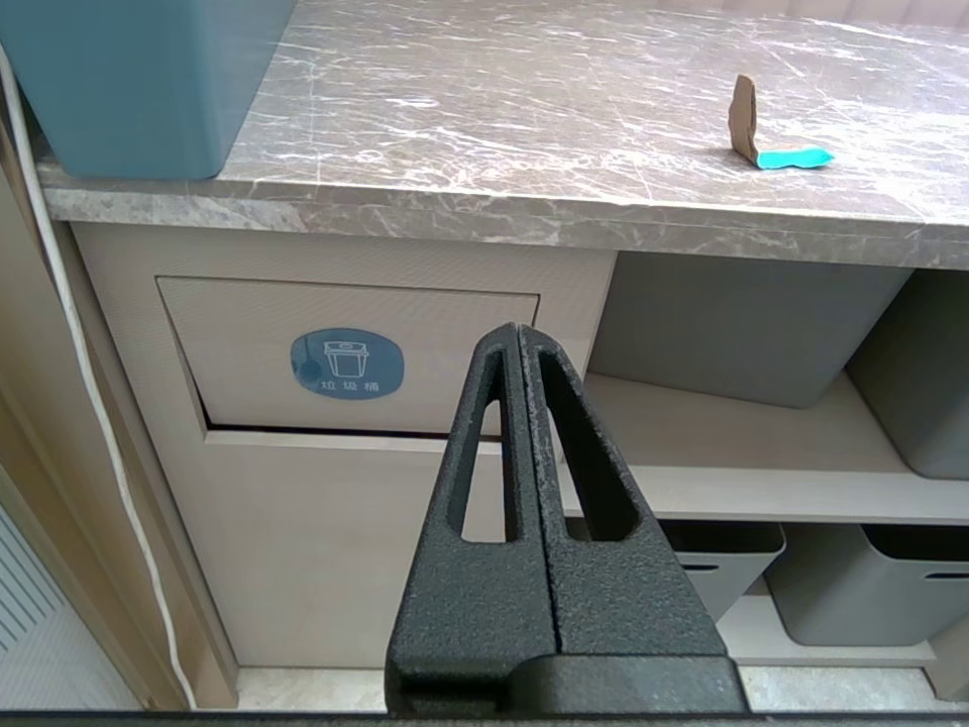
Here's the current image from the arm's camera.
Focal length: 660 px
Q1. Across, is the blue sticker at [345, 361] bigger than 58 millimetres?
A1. Yep

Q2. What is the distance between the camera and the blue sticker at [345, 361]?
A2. 59.7 centimetres

